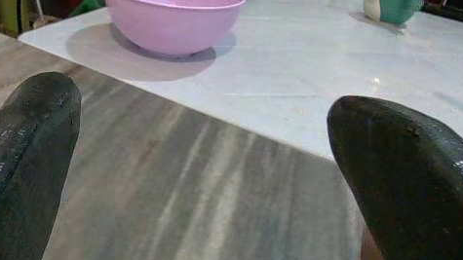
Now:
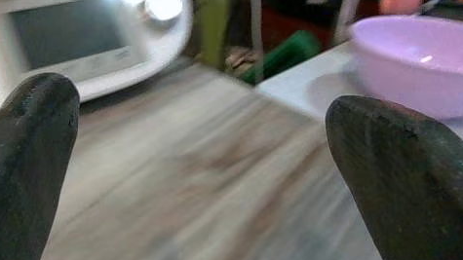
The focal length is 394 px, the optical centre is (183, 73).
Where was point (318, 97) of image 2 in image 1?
[80, 43]
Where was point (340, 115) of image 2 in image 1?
on the gripper
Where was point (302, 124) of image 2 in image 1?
[50, 63]
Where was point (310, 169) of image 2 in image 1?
hidden
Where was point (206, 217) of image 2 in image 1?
out of view
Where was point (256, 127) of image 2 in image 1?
out of view
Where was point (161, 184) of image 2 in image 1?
out of view
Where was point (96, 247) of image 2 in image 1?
out of view
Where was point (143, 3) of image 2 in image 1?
out of view
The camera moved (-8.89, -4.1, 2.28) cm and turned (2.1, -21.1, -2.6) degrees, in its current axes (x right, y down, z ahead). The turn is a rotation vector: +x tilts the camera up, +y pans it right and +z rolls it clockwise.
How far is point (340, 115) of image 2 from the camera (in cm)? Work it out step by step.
In image 1: it moves with the camera, so can't triangulate
Depth ≈ 9.7 cm
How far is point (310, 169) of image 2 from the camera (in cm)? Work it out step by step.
In image 1: hidden, so can't triangulate
Depth ≈ 27.8 cm
